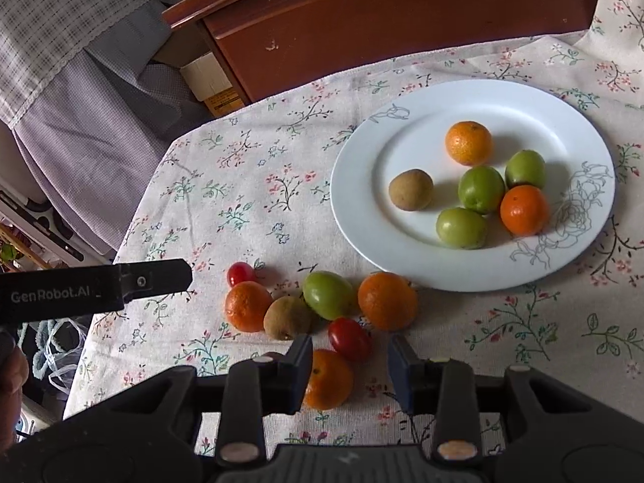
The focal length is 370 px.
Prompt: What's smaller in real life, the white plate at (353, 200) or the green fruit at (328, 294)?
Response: green fruit

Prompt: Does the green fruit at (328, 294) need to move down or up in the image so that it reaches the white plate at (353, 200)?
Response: up

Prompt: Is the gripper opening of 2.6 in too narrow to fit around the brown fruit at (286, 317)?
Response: No

